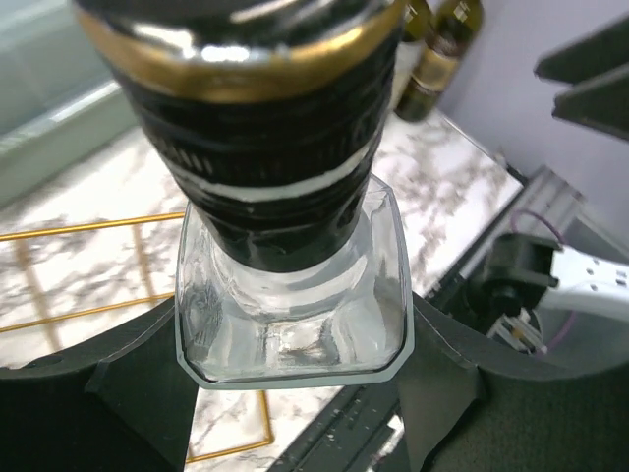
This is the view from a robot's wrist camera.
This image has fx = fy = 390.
Question: Does point (70, 408) lie farther from the camera than point (503, 324)?
A: No B: Yes
Answer: A

Question: What's the depth of point (308, 255) in this frame?
A: 0.13 m B: 0.19 m C: 0.09 m D: 0.06 m
Answer: C

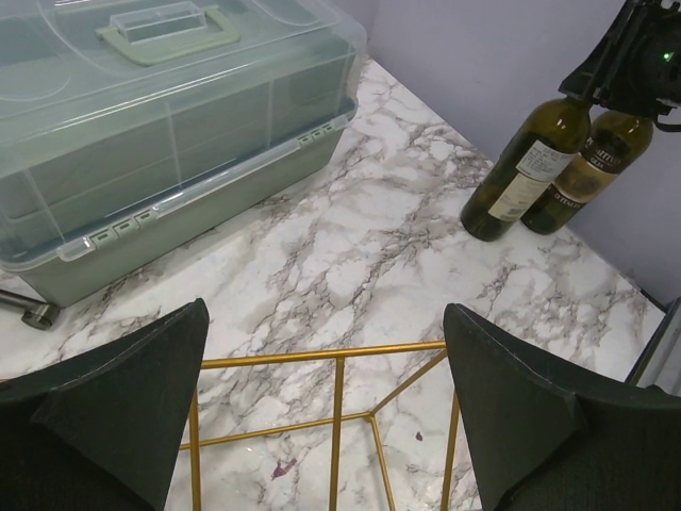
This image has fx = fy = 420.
Question: Does point (86, 49) lie farther from the camera than point (488, 56)?
A: No B: Yes
Answer: A

Question: What's the depth of point (127, 131) in this frame?
A: 0.23 m B: 0.32 m C: 0.16 m
Answer: B

